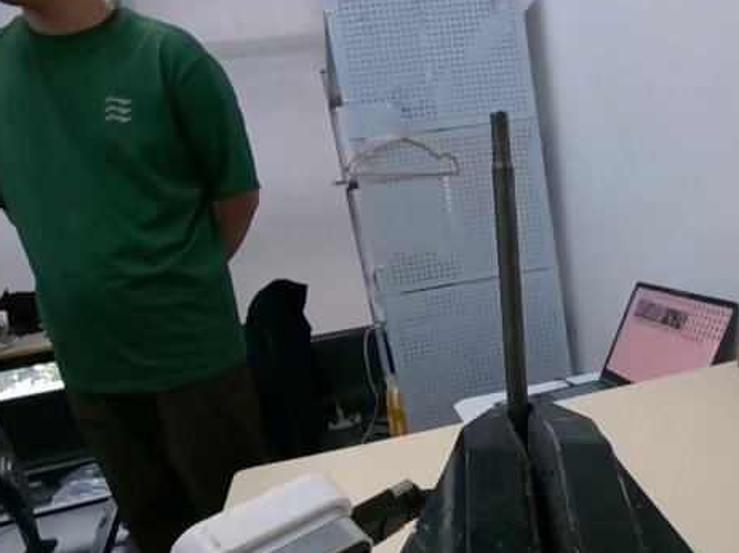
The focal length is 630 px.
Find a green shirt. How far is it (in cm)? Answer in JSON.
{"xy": [114, 224], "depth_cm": 101.5}
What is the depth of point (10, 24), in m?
0.953
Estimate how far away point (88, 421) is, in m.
1.201
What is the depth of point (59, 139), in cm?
97.1
